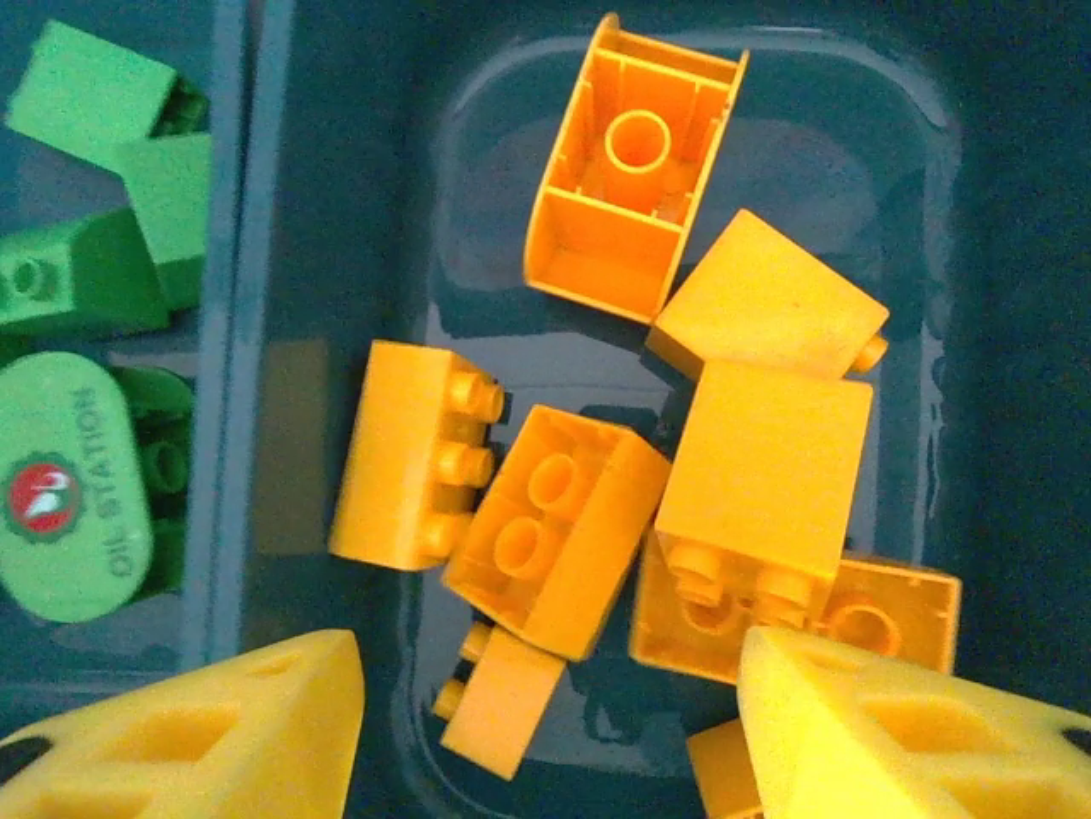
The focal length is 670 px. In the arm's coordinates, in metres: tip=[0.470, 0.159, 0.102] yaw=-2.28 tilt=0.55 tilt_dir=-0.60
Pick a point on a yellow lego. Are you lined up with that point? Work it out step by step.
Yellow lego: pixel (759, 302)
Spot straight below the gripper: (564, 594)
Gap right in the picture ≈ 0.042 m
Gap up in the picture ≈ 0.061 m
Picture right, in the arm's axes = (cos(yaw), sin(yaw)) = (cos(-2.28), sin(-2.28)) = (-0.651, -0.759)
Picture up, in the arm's axes = (-sin(yaw), cos(yaw)) = (0.759, -0.651)
Move = gap right × picture right + gap up × picture up = 0.042 × (-0.651, -0.759) + 0.061 × (0.759, -0.651) = (0.019, -0.072) m
Target = tip + move = (0.470, 0.159) + (0.019, -0.072) = (0.489, 0.087) m
Distance to move = √(0.019² + (-0.072)²) = 0.074 m
Lined up (within 0.02 m)? 0.074 ≥ 0.02, so no
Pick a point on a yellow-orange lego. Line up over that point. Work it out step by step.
Yellow-orange lego: pixel (653, 103)
Spot straight below the gripper: (564, 594)
Gap right in the picture ≈ 0.021 m
Gap up in the picture ≈ 0.104 m
Picture right, in the arm's axes = (cos(yaw), sin(yaw)) = (cos(-2.28), sin(-2.28)) = (-0.651, -0.759)
Picture up, in the arm's axes = (-sin(yaw), cos(yaw)) = (0.759, -0.651)
Move = gap right × picture right + gap up × picture up = 0.021 × (-0.651, -0.759) + 0.104 × (0.759, -0.651) = (0.065, -0.084) m
Target = tip + move = (0.470, 0.159) + (0.065, -0.084) = (0.535, 0.075) m
Distance to move = √(0.065² + (-0.084)²) = 0.106 m
Already lined up (within 0.02 m)? 0.106 ≥ 0.02, so no
